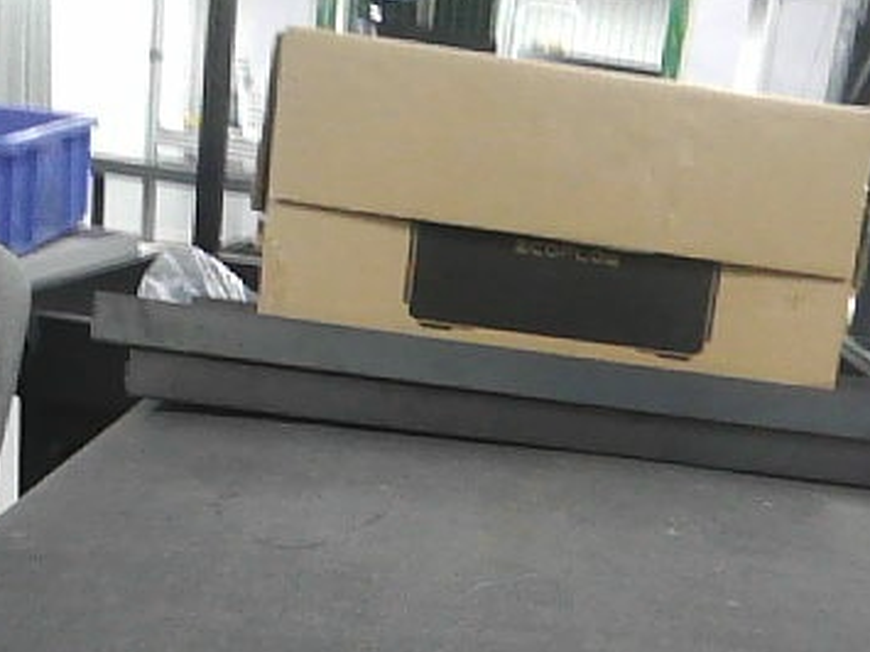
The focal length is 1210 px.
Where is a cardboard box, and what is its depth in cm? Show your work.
Pixel: (471, 197)
Opposite edges: (270, 169), (855, 250)
Size in pixels = √((855 - 270)² + (250 - 169)²) = 591 px
Physical size ≈ 44.4 cm
Distance = focal length × physical size / size in pixels = 1210 × 44.4 / 591 = 90.9 cm
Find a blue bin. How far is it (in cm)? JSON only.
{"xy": [8, 167], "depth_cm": 136.0}
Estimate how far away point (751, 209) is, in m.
0.910
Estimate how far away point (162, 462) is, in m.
0.804
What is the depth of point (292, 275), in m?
0.901
